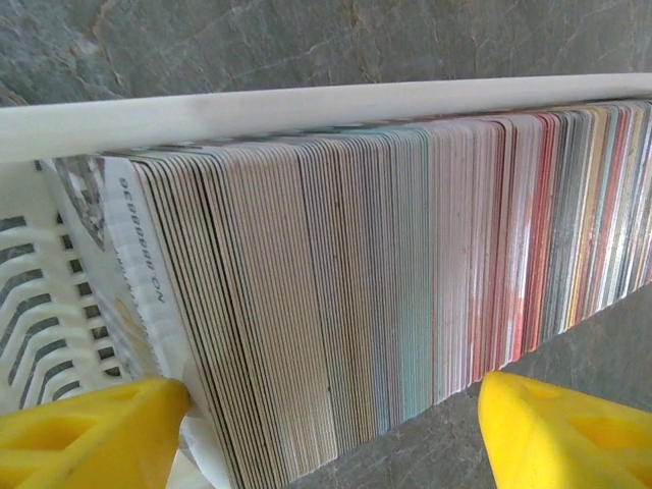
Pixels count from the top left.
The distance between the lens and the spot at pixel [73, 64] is 9.8 cm.
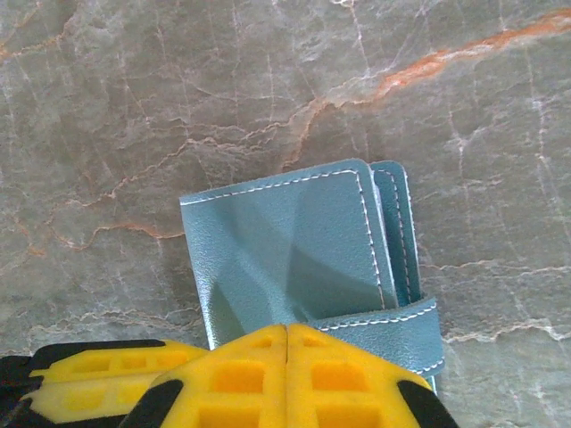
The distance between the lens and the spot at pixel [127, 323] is 16.5 cm.
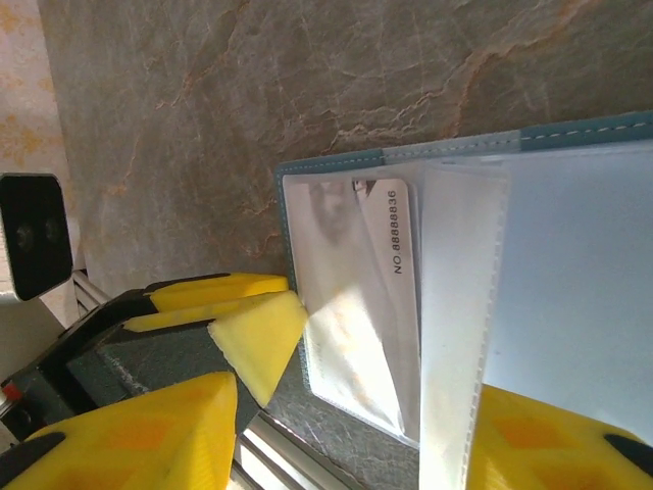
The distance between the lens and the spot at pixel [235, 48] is 18.2 cm.
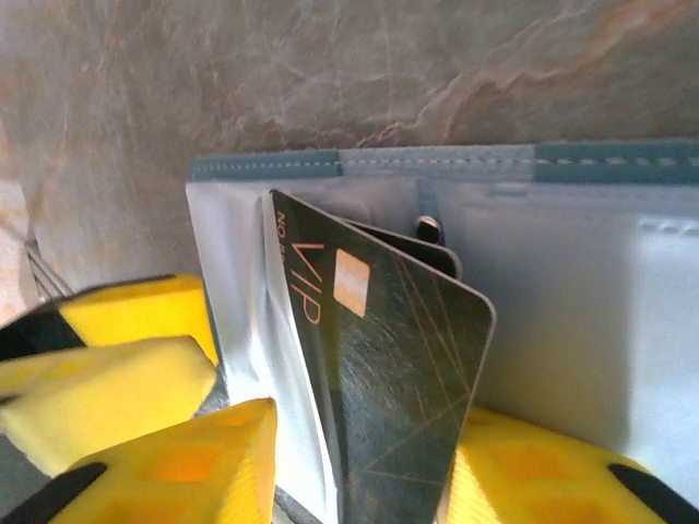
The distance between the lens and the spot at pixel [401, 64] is 8.2 cm.
